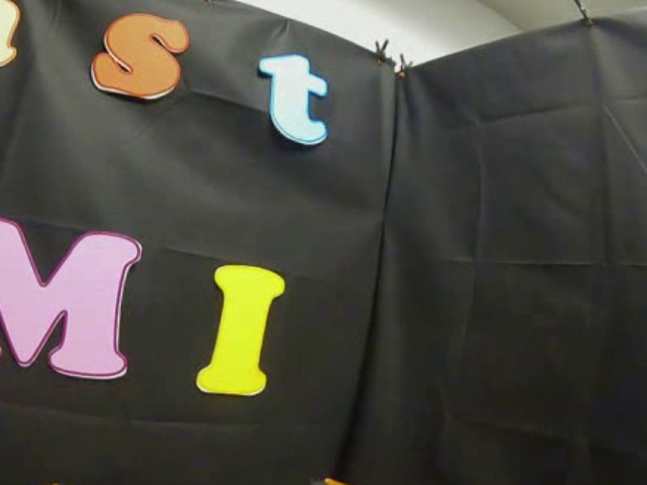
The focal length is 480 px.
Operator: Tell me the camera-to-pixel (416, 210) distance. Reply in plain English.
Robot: Its depth is about 127.7 cm.
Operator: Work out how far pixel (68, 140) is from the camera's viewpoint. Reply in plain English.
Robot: Close to 81.3 cm.
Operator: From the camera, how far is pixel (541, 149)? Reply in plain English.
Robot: Roughly 107.2 cm from the viewpoint.
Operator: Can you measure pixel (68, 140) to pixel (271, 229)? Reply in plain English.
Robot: About 48.8 cm, straight-line.
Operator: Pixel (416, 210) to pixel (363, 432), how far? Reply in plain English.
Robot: roughly 66.4 cm
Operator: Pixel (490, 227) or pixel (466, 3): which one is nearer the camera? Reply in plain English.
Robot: Pixel (490, 227) is closer to the camera.
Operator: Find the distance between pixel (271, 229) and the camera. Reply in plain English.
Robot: It's about 105.3 cm away.
